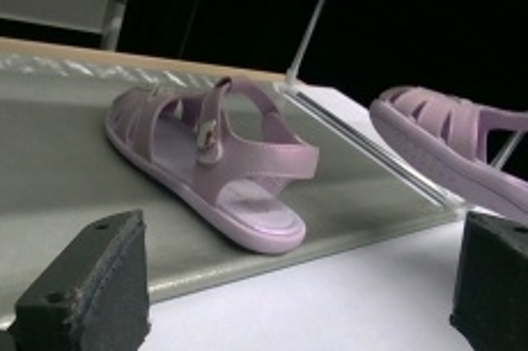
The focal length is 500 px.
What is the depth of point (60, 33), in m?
1.834
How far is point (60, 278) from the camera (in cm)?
7.7
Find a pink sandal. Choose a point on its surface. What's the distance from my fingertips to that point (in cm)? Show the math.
Where the fingertips would meet: at (301, 244), depth ≈ 11.4 cm
Pink sandal: at (228, 173), depth ≈ 26.7 cm
Ahead = object depth - fingertip depth = 26.7 - 11.4 = 15.3 cm
Right of the fingertips ≈ -2.6 cm
Down from the fingertips ≈ -2.8 cm
Straight-line distance = sqrt(ahead^2 + right^2 + down^2) = sqrt(15.3^2 + (-2.6)^2 + (-2.8)^2) = 15.8 cm
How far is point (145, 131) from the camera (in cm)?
31.0
